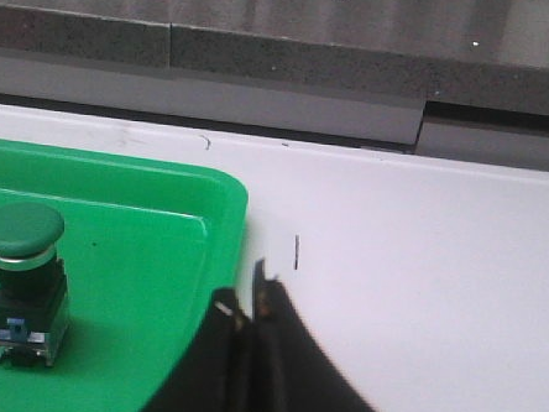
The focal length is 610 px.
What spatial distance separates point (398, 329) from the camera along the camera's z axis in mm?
361

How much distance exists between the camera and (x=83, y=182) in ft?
1.379

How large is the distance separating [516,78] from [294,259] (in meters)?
0.245

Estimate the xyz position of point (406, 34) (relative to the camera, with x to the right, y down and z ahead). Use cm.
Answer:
(11.6, -15.2, 54.0)

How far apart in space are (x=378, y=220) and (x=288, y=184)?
0.249 feet

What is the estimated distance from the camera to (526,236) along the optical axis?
0.462 m

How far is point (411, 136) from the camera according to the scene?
554mm

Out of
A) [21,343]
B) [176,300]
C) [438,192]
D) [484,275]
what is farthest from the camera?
[438,192]

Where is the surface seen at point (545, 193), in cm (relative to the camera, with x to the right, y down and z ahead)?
(22.3, -1.1, 52.1)

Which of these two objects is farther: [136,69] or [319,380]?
[136,69]

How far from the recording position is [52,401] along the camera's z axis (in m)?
0.285

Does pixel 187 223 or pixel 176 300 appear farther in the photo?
pixel 187 223

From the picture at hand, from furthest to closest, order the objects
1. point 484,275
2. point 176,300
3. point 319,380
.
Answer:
point 484,275 → point 176,300 → point 319,380

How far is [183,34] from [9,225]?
27.1 centimetres

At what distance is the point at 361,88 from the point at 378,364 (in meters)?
0.253

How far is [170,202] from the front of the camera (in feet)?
1.387

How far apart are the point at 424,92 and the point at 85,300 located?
320mm

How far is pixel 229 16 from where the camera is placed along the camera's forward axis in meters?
0.525

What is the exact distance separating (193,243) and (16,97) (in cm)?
26.8

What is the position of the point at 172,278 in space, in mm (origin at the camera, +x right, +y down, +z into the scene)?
(-62, 44, 369)

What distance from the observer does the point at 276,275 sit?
38.7 centimetres

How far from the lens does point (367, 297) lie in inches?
15.03

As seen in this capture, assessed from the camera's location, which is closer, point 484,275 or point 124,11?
point 484,275
